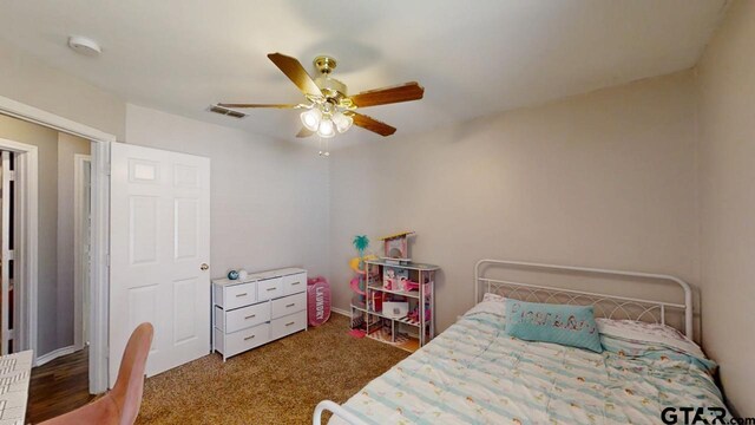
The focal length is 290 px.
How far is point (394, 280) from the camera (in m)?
3.27
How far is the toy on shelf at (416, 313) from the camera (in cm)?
315.3
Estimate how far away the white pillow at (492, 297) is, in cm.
263.5
